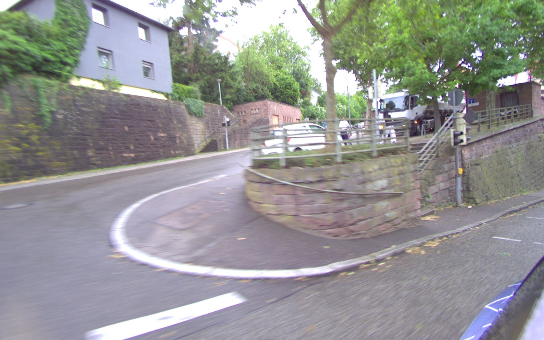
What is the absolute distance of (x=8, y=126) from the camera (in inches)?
542

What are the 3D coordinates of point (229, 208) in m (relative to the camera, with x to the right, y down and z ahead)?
(-0.86, 0.88, 6.16)

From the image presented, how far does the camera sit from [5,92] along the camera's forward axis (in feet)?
45.8

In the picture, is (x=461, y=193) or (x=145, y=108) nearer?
(x=461, y=193)

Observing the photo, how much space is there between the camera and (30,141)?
566 inches

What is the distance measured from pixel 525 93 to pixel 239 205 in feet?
80.0

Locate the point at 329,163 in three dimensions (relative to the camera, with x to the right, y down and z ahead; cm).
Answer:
(130, -6, 597)

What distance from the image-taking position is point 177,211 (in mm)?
6061

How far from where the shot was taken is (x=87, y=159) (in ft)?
54.9

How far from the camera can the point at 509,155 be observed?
46.8 feet

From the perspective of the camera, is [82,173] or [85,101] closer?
[82,173]

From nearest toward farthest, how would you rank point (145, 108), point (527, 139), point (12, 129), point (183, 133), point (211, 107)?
point (12, 129) < point (527, 139) < point (145, 108) < point (183, 133) < point (211, 107)

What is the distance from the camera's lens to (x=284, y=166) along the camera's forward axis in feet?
19.4

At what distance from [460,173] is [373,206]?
6.29 meters

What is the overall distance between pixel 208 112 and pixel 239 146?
502 cm

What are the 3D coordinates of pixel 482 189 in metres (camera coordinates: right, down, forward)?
(8.62, 0.88, 11.30)

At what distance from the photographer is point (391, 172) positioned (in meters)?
6.59

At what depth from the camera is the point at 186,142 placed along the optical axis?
24.4 m

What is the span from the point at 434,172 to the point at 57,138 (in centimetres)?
1837

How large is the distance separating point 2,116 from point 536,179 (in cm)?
2916

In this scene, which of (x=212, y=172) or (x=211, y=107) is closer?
(x=212, y=172)

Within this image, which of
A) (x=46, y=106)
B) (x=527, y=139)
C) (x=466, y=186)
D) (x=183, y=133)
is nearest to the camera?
(x=466, y=186)

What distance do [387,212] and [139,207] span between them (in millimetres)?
5762
